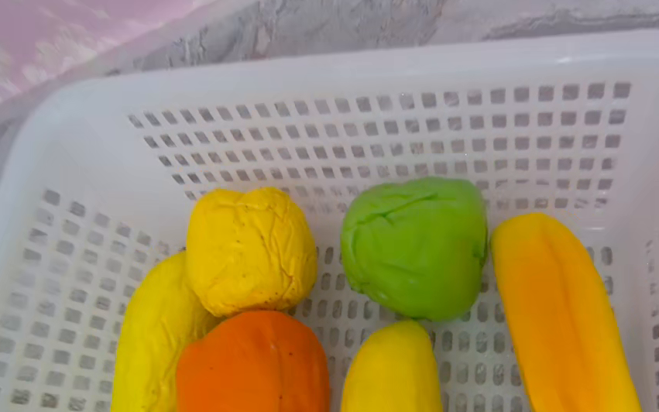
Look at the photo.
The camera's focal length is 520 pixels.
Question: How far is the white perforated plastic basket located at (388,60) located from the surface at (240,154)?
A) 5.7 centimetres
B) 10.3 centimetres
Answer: B

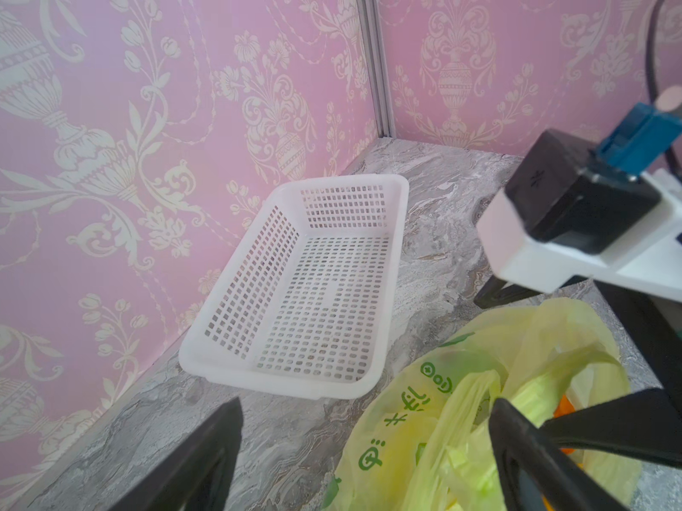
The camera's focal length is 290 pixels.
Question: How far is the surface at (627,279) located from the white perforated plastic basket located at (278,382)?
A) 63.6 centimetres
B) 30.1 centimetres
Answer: B

